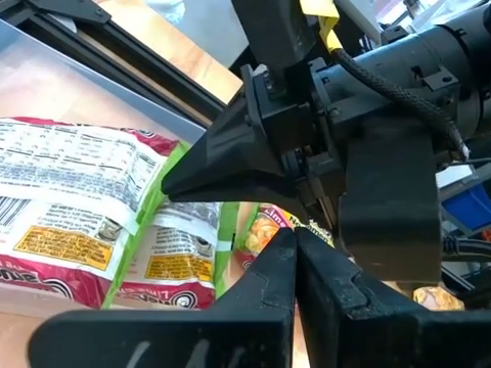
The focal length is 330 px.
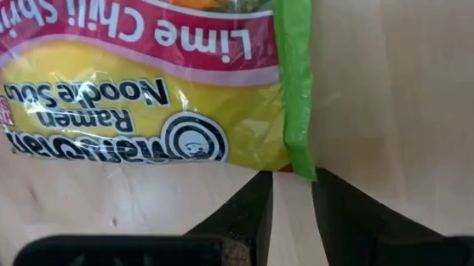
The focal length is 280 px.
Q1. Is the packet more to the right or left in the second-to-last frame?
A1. Left

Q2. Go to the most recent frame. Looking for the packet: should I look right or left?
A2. Left

